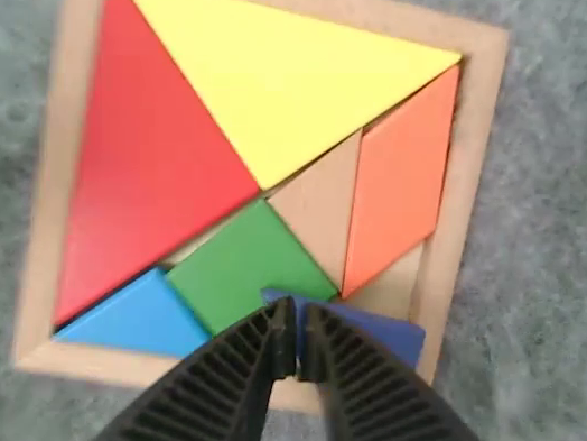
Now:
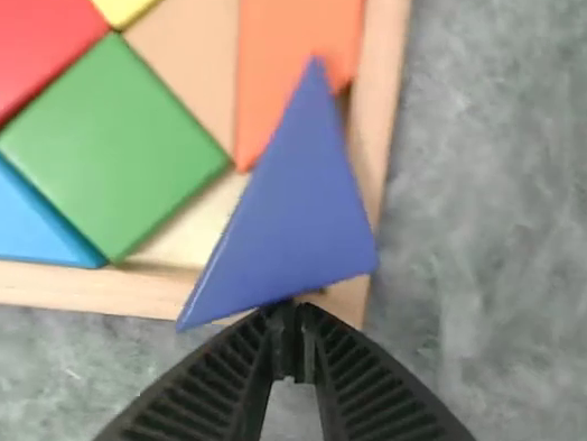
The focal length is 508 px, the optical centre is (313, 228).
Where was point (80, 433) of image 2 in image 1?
out of view
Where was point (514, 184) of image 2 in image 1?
[553, 278]
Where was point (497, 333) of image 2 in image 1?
[538, 396]
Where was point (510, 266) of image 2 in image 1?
[549, 342]
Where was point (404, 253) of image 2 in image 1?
[466, 328]
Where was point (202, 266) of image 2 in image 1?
hidden
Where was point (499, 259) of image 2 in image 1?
[540, 336]
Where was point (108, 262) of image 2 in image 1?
hidden
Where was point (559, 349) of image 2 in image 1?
out of view
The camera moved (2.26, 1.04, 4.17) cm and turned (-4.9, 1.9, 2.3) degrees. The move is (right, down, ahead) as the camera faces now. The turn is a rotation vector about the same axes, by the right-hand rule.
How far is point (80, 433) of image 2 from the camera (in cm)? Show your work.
Same point in image 1: out of view, so can't triangulate
Depth by eye ≈ 13.4 cm
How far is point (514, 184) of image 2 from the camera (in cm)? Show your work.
Same point in image 1: (553, 278)
Lens distortion: small
Without the rotation = (553, 278) rotated by (4.9, -1.9, -2.3) degrees = (533, 225)
Disparity in y = 225 - 184 = 41 px
Pixels from centre = 225 - 228 = -3 px
Depth = (focal length · move down - pixels from centre · move ahead) / disparity = (508 · 1.04 - (-3) · 4.17) / 41 = (528.32 - (-12.51)) / 41 = 540.83 / 41 = 13.2 cm
